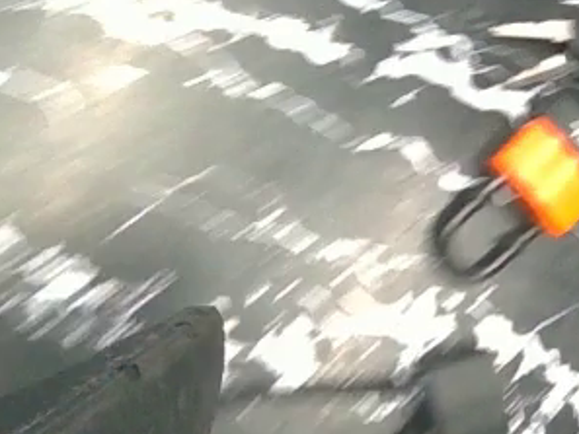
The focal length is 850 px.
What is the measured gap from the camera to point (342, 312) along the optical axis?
32.1 centimetres

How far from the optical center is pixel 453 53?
1.099 feet

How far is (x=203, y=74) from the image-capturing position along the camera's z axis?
31.3 cm

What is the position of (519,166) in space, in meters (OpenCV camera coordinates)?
(0.089, -0.020, 0.319)

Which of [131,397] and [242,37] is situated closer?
[131,397]

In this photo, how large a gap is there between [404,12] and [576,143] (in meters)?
0.092

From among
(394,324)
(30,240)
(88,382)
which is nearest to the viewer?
(88,382)

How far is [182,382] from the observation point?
13.8 centimetres

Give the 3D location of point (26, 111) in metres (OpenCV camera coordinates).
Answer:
(-0.083, -0.034, 0.299)

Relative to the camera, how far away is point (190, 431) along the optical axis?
141 mm

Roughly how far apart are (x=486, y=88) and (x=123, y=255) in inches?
6.03

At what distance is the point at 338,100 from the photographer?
323 millimetres

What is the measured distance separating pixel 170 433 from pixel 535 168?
223 mm

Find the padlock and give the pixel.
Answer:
(542, 176)

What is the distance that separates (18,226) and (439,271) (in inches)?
5.87

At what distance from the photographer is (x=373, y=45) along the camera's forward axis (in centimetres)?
32.8

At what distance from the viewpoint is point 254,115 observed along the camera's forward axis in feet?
1.037
